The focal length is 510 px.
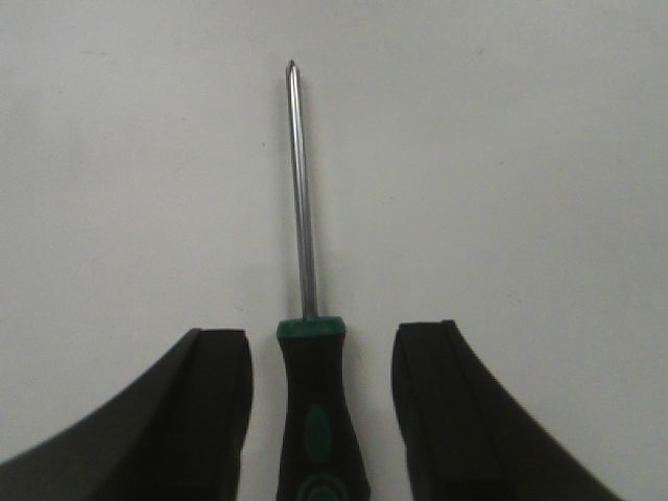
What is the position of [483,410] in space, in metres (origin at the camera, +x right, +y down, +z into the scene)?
(0.025, 0.028, 0.079)

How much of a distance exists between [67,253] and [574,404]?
212mm

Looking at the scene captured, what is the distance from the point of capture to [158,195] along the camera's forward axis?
21.5cm

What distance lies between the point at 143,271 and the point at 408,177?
11.6cm

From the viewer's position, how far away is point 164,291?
0.210 metres

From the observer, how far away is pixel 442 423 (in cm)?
7.7

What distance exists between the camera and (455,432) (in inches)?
2.95

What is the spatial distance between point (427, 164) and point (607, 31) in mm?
97

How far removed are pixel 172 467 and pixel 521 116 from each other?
0.196m

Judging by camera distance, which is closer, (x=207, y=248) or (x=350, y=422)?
(x=350, y=422)

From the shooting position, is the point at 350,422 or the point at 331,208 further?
the point at 331,208

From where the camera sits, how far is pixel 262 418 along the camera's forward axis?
20.3 cm

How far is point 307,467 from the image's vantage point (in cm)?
17.0

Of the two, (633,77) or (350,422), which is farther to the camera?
(633,77)

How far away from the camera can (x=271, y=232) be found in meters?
0.212

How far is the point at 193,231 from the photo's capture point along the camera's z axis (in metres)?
0.213

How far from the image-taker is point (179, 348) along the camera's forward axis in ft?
0.323

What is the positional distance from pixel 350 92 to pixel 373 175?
37 mm

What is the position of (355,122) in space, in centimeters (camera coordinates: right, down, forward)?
(1.4, -4.4, 21.8)

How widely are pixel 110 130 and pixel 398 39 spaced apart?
0.420 feet

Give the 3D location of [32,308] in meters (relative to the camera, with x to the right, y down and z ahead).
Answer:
(-0.117, 0.033, 0.211)
